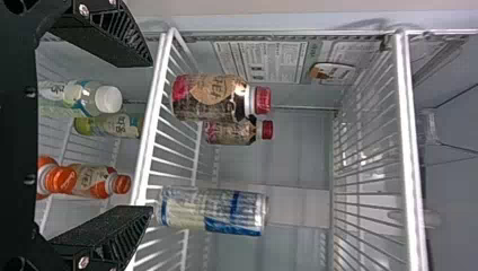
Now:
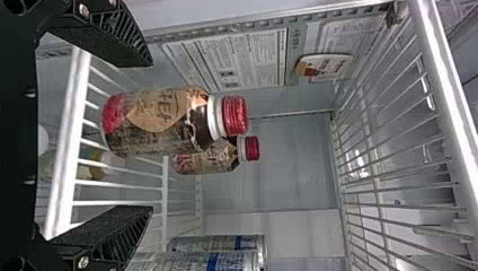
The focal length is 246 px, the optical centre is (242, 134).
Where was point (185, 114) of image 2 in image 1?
[230, 95]
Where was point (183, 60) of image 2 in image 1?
[225, 55]
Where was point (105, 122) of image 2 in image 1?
[174, 93]
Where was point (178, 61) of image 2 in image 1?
[222, 55]
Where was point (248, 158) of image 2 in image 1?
[263, 137]
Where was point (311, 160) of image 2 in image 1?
[313, 149]
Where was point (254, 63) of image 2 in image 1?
[279, 64]
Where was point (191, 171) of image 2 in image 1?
[217, 141]
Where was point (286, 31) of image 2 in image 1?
[307, 43]
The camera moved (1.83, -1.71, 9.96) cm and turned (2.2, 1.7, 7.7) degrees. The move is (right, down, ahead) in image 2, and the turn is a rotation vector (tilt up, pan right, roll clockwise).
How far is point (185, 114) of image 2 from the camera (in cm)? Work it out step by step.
Same point in image 1: (230, 95)
Lens distortion: small
Corrected for the turn = (230, 95) rotated by (-2.2, -1.7, -7.7) degrees = (218, 107)
Parallax in x = 218 − 185 = 33 px
Pixels from centre = 218 − 242 = -24 px
Depth = (focal length × move right − pixels from centre × move ahead) ÷ parallax = (246 × 1.83 − (-24) × 9.96) ÷ 33 = (450.18 − (-239.04)) ÷ 33 = 689.22 ÷ 33 = 20.9 cm
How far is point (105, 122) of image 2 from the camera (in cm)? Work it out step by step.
Same point in image 1: (174, 93)
Lens distortion: small
Corrected for the turn = (174, 93) rotated by (-2.2, -1.7, -7.7) degrees = (162, 112)
Parallax in x = 162 − 105 = 57 px
Pixels from centre = 162 − 242 = -80 px
Depth = (focal length × move right − pixels from centre × move ahead) ÷ parallax = (246 × 1.83 − (-80) × 9.96) ÷ 57 = (450.18 − (-796.8)) ÷ 57 = 1246.98 ÷ 57 = 21.9 cm
